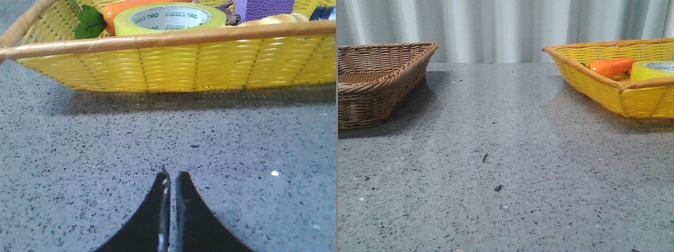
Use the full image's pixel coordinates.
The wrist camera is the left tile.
Comparing the yellow woven basket located at (173, 65) and the wide translucent yellow tape roll located at (170, 18), the smaller distance from the camera belongs to the yellow woven basket.
As for the point at (90, 125) and the point at (179, 213), the farther away is the point at (90, 125).
The camera's distance to the point at (311, 213) comes out to 15.0 cm.
